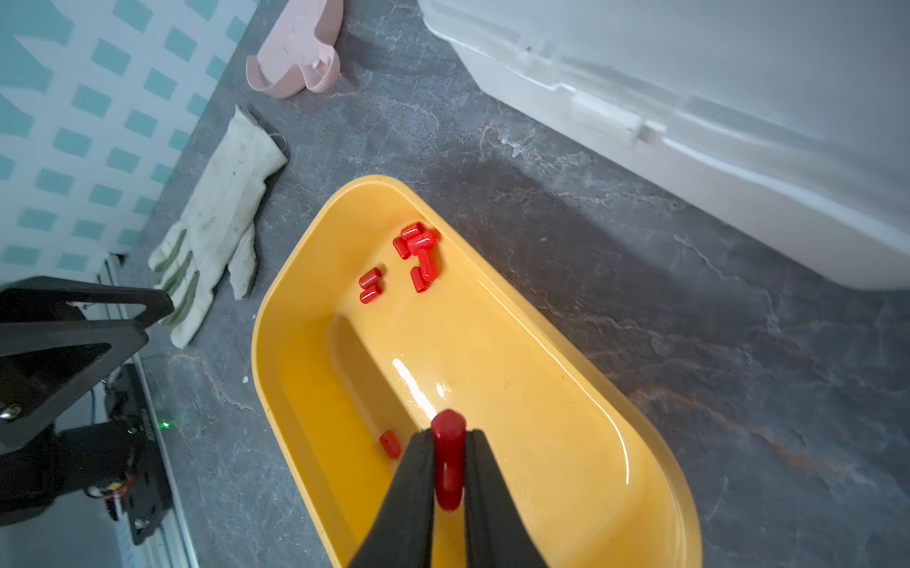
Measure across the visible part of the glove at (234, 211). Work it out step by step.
True size ≈ 24.7 cm
Opposite edges: (168, 325), (275, 143)
Size in the image = √((275 - 168)² + (325 - 143)²) = 211 px
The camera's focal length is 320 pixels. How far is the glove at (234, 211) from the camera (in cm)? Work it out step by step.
Distance from the camera = focal length · true size / size in the image = 320 · 24.7 / 211 = 37.5 cm
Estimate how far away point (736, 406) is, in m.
0.155
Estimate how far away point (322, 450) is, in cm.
20.4
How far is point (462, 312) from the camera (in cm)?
22.3
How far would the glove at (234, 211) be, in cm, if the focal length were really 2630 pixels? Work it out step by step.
Distance from the camera = focal length · true size / size in the image = 2630 · 24.7 / 211 = 307.9 cm
